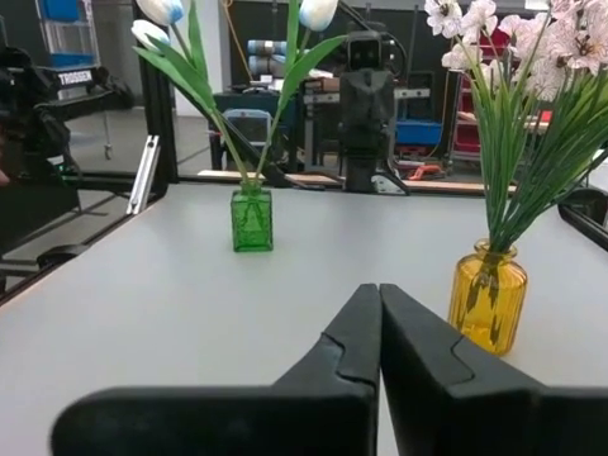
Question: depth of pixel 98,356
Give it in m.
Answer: 0.362 m.

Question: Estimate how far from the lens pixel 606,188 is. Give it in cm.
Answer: 244.4 cm.

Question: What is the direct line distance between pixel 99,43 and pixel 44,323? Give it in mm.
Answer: 4815 mm.

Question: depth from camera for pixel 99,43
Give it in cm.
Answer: 439.5 cm.

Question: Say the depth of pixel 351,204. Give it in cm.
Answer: 71.5 cm.

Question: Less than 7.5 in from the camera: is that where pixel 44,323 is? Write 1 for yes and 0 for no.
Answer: 0

